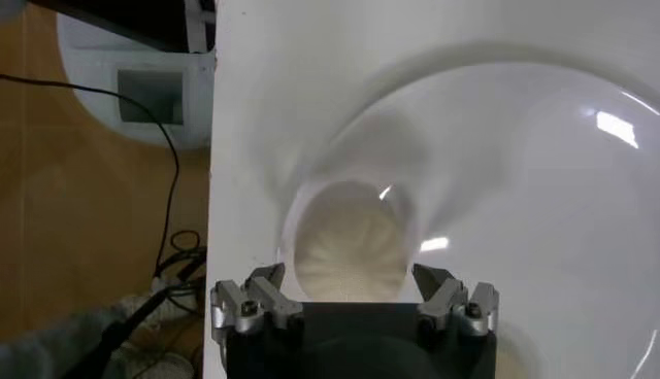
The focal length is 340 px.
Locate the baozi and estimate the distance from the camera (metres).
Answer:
(351, 252), 0.212 metres

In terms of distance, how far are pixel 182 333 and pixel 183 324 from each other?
0.03 metres

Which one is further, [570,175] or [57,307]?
[57,307]

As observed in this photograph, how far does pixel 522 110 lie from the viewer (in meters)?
0.23

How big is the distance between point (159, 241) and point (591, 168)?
113.4 centimetres

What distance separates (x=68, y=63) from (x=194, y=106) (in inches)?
13.85

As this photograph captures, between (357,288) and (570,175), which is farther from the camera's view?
(570,175)

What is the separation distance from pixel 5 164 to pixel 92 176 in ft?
1.01

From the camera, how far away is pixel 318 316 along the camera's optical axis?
0.499 ft

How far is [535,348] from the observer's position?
0.847 feet

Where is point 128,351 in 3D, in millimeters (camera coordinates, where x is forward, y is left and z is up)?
(1071, 658, -515)

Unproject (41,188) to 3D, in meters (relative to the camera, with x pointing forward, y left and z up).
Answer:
(1.105, 0.965, 0.007)

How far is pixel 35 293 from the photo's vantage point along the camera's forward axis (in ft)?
3.71

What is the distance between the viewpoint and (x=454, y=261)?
260 millimetres

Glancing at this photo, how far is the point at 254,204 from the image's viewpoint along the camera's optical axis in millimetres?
275

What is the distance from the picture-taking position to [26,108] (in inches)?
42.98

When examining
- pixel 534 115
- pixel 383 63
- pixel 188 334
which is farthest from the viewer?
pixel 188 334

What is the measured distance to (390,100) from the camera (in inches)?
9.18
